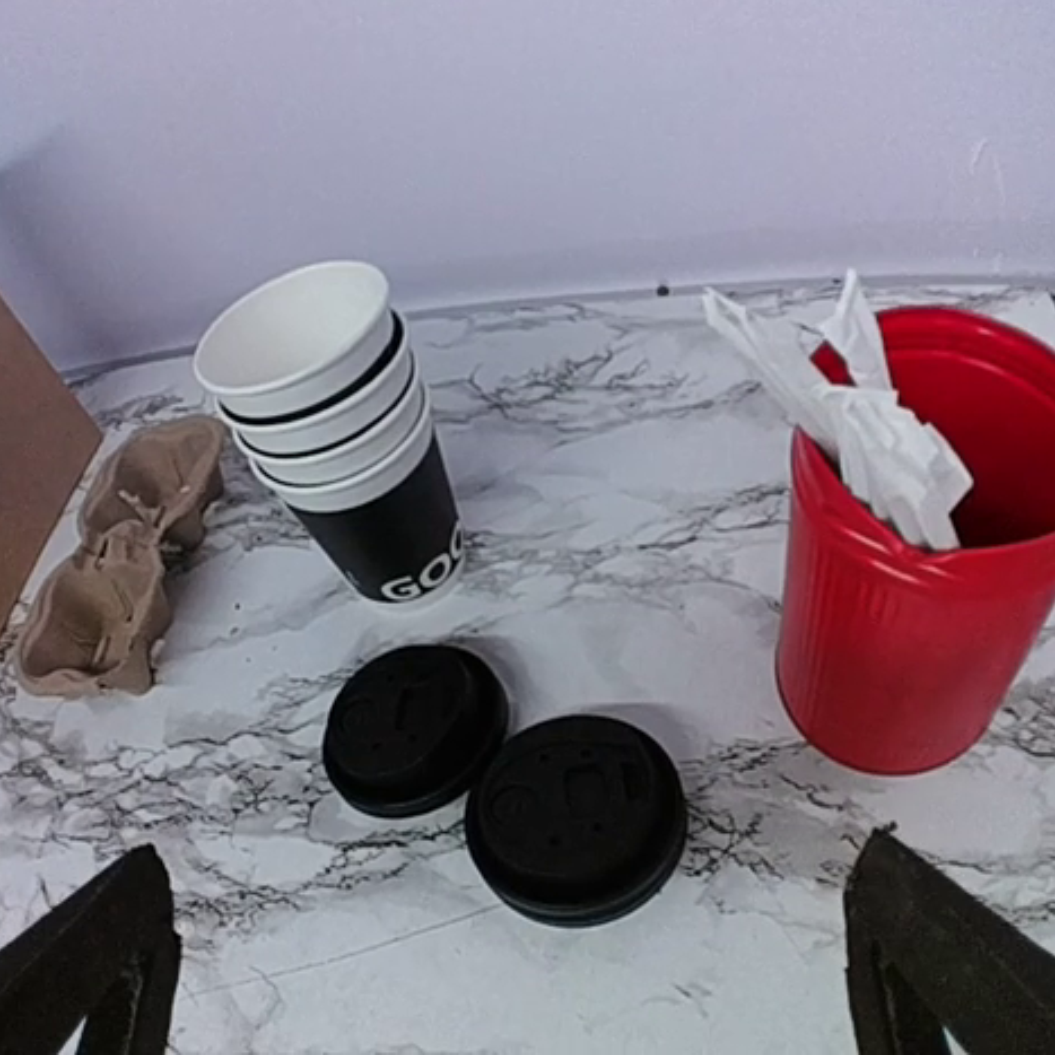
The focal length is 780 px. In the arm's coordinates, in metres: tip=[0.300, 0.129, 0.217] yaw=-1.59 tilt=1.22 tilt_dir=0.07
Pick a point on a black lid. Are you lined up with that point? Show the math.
Black lid: at (574, 812)
Spot straight below the gripper: (638, 1026)
Gap right in the picture ~ -0.017 m
Gap up in the picture ~ 0.083 m
Picture right, in the arm's axes = (cos(yaw), sin(yaw)) = (cos(-1.59), sin(-1.59)) = (-0.019, -1.000)
Picture up, in the arm's axes = (-sin(yaw), cos(yaw)) = (1.000, -0.019)
Move = gap right * picture right + gap up * picture up = -0.017 * (-0.019, -1.000) + 0.083 * (1.000, -0.019) = (0.083, 0.015) m
Goal = tip + move = (0.300, 0.129) + (0.083, 0.015) = (0.383, 0.144) m
Length of the move = sqrt(0.083**2 + 0.015**2) = 0.084 m
Lined up (within 0.02 m)? 0.084 >= 0.02, so no
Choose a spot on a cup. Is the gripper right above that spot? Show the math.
Cup: at (389, 525)
Spot straight below the gripper: (638, 1026)
Gap right in the picture ~ -0.085 m
Gap up in the picture ~ 0.204 m
Picture right, in the arm's axes = (cos(yaw), sin(yaw)) = (cos(-1.59), sin(-1.59)) = (-0.019, -1.000)
Picture up, in the arm's axes = (-sin(yaw), cos(yaw)) = (1.000, -0.019)
Move = gap right * picture right + gap up * picture up = -0.085 * (-0.019, -1.000) + 0.204 * (1.000, -0.019) = (0.206, 0.081) m
Goal = tip + move = (0.300, 0.129) + (0.206, 0.081) = (0.506, 0.210) m
Length of the move = sqrt(0.206**2 + 0.081**2) = 0.221 m
Lined up (within 0.02 m)? 0.221 >= 0.02, so no
